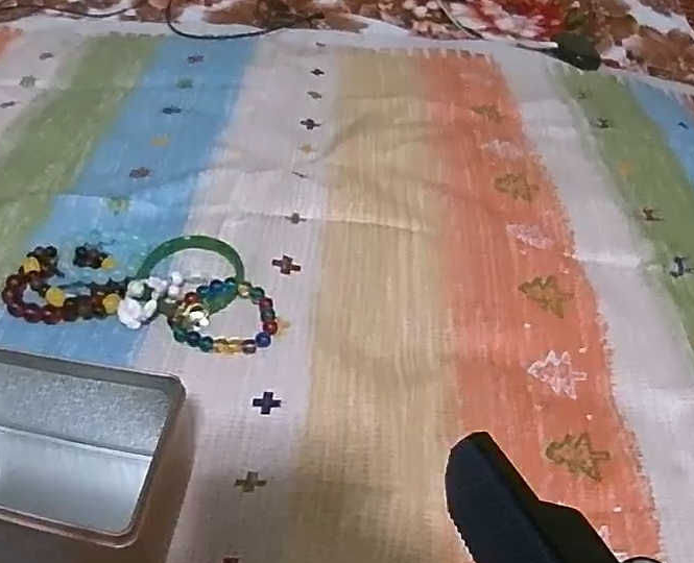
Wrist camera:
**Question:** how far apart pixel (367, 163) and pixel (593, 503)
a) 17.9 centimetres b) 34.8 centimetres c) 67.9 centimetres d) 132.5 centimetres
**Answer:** b)

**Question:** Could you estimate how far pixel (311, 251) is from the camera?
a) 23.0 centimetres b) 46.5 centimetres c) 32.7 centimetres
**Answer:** b)

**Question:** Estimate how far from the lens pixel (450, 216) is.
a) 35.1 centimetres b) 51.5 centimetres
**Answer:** b)

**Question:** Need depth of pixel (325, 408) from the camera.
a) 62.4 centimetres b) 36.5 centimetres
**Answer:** b)

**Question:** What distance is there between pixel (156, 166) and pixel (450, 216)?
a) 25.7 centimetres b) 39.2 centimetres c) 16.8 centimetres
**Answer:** a)

